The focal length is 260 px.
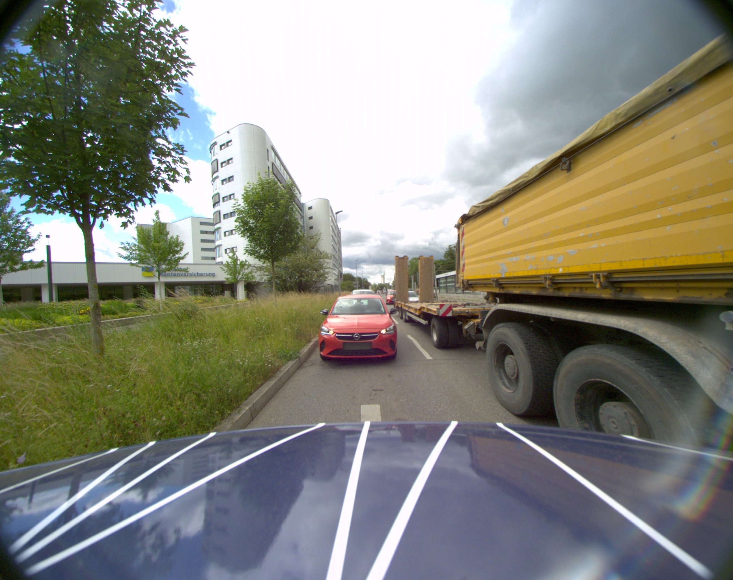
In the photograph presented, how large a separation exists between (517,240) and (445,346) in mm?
4171

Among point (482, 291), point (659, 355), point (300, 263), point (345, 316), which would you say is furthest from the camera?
point (300, 263)

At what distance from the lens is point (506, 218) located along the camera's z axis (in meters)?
2.81

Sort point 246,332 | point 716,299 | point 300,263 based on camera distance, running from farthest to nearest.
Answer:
1. point 300,263
2. point 246,332
3. point 716,299

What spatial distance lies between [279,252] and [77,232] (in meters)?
8.67

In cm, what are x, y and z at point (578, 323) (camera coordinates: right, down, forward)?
(202, 29, 247)

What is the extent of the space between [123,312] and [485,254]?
20.3 meters

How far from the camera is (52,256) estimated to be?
19476mm

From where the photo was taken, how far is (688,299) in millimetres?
1249

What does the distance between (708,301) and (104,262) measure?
45.1 m

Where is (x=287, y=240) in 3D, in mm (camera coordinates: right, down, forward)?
(-3898, -2544, 12437)

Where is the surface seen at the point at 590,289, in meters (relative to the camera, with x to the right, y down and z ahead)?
(1.56, -0.02, 1.81)

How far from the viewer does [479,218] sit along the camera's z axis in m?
3.31

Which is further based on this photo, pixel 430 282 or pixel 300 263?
pixel 300 263

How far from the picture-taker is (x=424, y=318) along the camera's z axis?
822 centimetres

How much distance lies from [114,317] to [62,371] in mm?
12728

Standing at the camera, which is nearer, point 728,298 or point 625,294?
point 728,298

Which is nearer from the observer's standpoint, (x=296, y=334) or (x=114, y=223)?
(x=114, y=223)

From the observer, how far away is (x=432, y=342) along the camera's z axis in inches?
267

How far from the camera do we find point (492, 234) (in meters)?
3.12

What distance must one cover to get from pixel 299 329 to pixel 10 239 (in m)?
17.9

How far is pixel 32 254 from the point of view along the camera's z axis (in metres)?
14.0

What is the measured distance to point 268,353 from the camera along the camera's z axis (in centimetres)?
554
